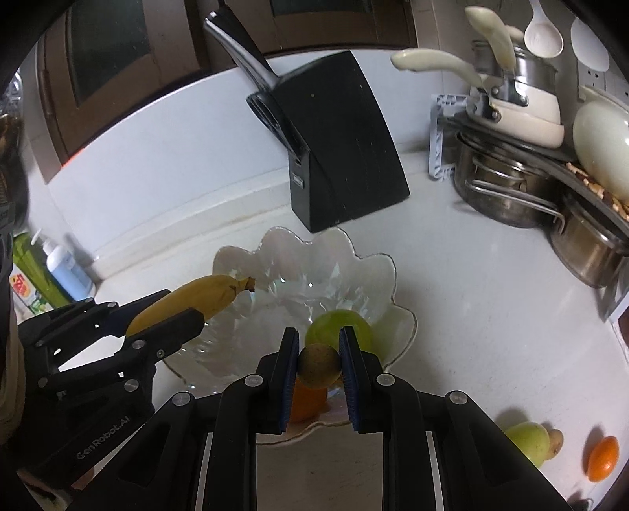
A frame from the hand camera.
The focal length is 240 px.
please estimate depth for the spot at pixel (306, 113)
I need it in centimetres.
21.6

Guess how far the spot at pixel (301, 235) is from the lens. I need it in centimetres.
33.3

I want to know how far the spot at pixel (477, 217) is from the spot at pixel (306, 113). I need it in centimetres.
28.4

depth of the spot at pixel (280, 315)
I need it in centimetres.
23.0

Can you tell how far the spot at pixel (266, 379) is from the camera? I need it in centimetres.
7.9

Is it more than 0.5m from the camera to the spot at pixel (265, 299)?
Nope

